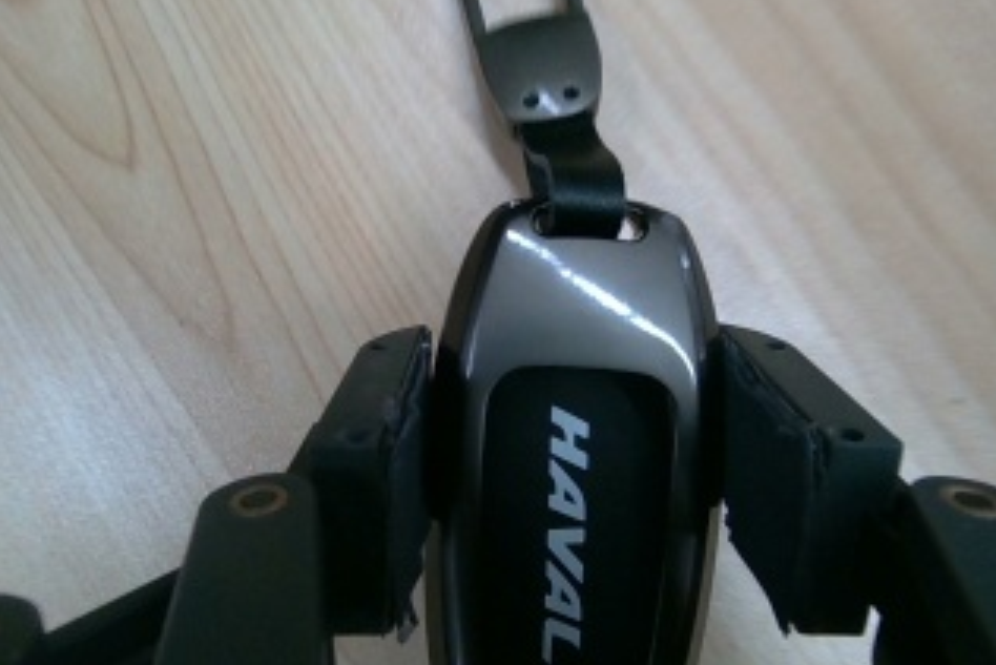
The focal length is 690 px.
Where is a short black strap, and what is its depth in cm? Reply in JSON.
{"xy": [572, 168], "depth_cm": 8.5}
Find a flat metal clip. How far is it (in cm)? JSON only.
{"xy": [531, 39], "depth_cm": 12.0}
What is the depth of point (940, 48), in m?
0.128
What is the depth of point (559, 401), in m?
0.081
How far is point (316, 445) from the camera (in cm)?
6.8
